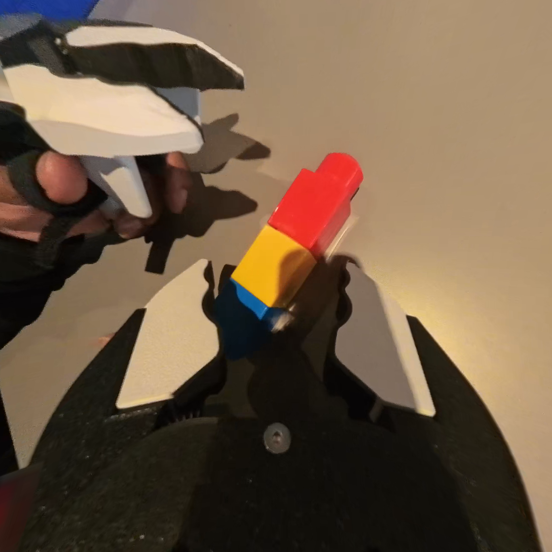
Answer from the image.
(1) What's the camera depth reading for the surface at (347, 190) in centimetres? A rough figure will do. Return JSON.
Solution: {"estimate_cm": 13}
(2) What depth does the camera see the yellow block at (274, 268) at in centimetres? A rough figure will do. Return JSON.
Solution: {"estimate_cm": 13}
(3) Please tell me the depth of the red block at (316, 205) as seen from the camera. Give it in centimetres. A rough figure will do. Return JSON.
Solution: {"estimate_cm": 13}
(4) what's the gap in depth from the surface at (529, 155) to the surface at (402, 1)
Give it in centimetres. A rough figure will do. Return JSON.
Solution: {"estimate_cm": 4}
